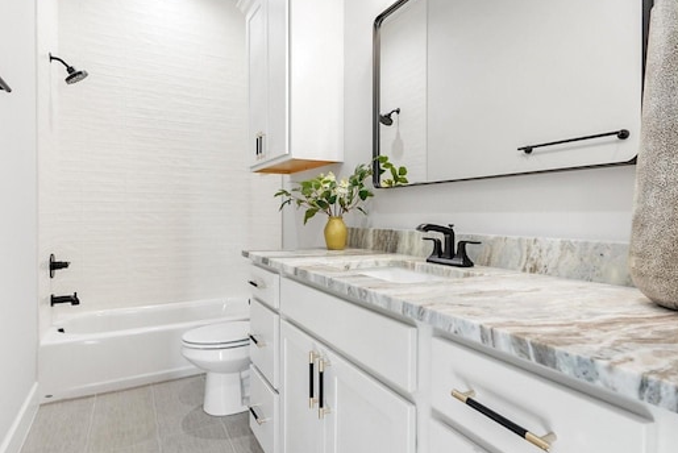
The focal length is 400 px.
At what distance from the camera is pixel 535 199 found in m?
1.22

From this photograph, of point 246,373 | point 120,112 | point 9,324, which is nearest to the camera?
point 9,324

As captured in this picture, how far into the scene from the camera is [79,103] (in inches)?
106

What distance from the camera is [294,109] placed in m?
1.99

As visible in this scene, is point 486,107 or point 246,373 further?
point 246,373

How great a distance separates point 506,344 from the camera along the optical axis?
22.0 inches

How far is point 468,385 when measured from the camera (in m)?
0.66

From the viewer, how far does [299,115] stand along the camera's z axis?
201 centimetres

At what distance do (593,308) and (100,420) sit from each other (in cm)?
229

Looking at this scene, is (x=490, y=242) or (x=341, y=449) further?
(x=490, y=242)

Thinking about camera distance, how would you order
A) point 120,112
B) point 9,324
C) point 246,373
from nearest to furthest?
point 9,324 → point 246,373 → point 120,112

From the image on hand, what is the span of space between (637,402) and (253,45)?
2.47 metres

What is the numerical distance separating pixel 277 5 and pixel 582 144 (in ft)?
5.44

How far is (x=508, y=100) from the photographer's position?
127 cm

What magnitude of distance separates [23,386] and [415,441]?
2.03 meters

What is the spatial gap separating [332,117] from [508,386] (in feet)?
5.70

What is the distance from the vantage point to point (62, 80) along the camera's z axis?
261 cm

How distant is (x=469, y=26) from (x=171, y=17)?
2.52 m

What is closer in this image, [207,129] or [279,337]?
[279,337]

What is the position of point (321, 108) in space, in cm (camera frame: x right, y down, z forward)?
(-9, -61, 208)

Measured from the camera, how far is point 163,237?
2.99 metres

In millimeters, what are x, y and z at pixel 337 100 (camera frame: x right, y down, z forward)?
(-11, -665, 2118)

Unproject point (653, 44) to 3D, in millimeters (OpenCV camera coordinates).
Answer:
(523, -305, 700)
